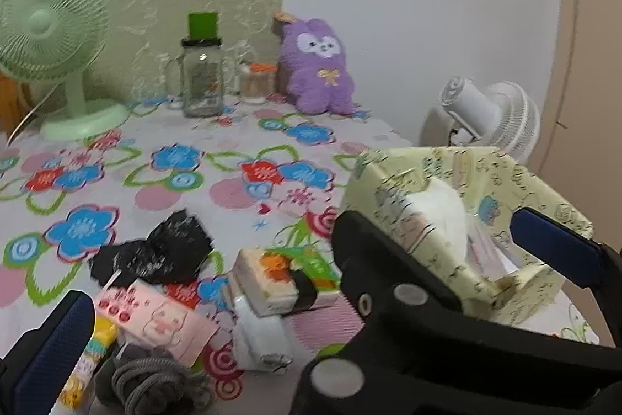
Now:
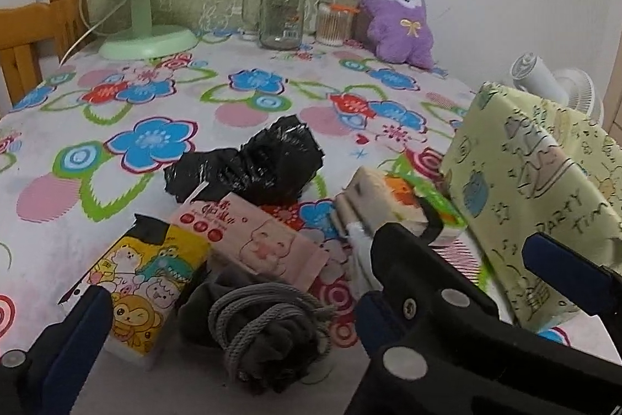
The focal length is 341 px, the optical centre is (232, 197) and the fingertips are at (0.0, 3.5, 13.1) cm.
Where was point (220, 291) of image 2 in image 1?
[120, 364]
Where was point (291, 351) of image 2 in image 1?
[167, 406]
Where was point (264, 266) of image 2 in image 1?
[162, 339]
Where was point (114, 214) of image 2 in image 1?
[52, 300]
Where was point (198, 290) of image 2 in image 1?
[106, 363]
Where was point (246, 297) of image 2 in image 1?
[133, 369]
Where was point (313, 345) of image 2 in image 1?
[188, 402]
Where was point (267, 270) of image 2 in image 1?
[164, 342]
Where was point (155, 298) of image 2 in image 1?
[78, 369]
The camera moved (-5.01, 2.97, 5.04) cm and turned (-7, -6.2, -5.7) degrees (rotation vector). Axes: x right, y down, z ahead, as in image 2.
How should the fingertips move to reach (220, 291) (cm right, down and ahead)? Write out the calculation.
Same point in image 1: (120, 364)
Lens distortion: too large to triangulate
Depth by eye ≈ 14.4 cm
Right of the camera = (x − centre x) × depth ÷ focal length = (220 − 232) × 14.4 ÷ 341 = -0.5 cm
Down from the camera = (y − centre y) × depth ÷ focal length = (291 − 197) × 14.4 ÷ 341 = 4.0 cm
From the fingertips = (right, down, depth) − fingertips = (-0.5, 4.0, 14.4) − (0.0, 3.5, 13.1) = (-0.5, 0.5, 1.3) cm
Between the fingers? maybe
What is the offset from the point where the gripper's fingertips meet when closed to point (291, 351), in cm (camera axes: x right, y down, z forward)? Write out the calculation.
Same point in image 1: (167, 406)
Lens distortion: too large to triangulate
Depth by eye ≈ 12.1 cm
Right of the camera ≈ 2.3 cm
Down from the camera ≈ 5.9 cm
From the fingertips = (right, down, depth) − fingertips = (2.3, 5.9, 12.1) − (0.0, 3.5, 13.1) = (2.3, 2.4, -1.0) cm
Between the fingers? no
